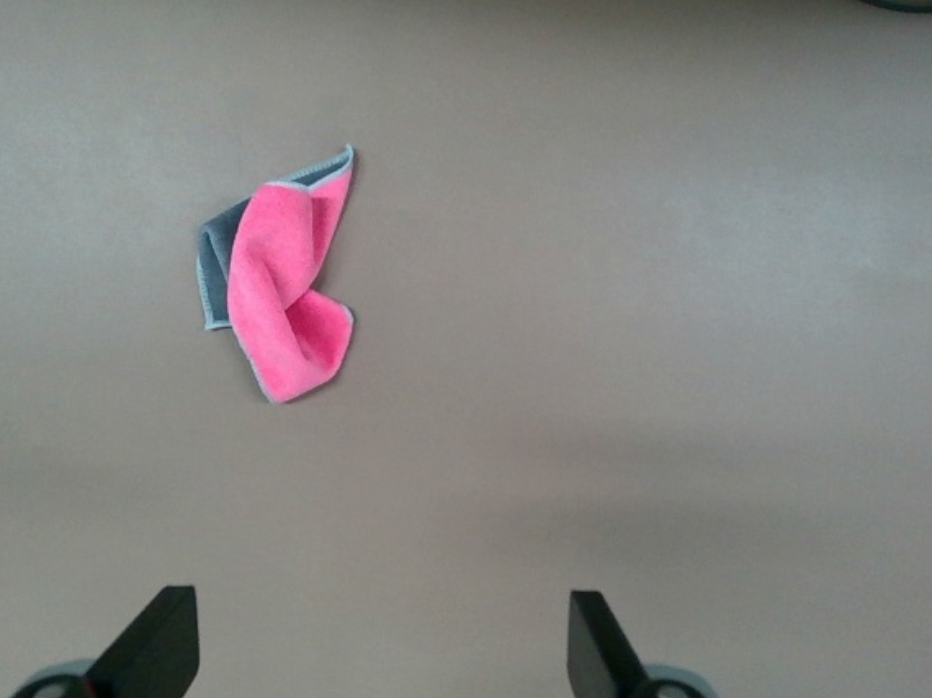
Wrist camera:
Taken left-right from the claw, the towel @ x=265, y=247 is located 12.1 centimeters left.
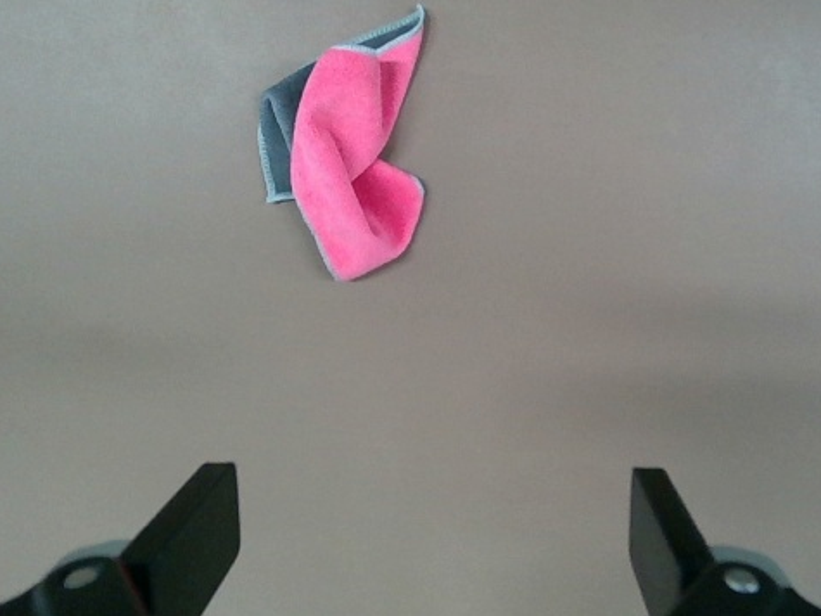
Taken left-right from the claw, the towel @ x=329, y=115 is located 10.5 centimeters left.
